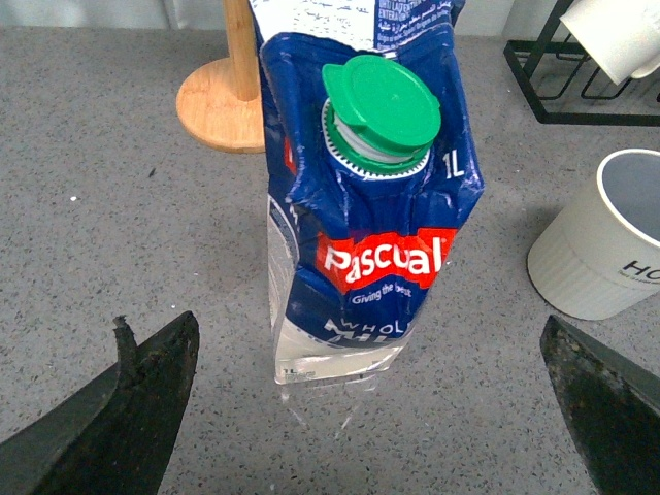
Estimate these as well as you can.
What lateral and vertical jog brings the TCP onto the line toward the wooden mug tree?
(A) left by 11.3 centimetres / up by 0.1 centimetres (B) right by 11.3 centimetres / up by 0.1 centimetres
(A) left by 11.3 centimetres / up by 0.1 centimetres

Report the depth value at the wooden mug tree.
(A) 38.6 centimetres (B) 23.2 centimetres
(A) 38.6 centimetres

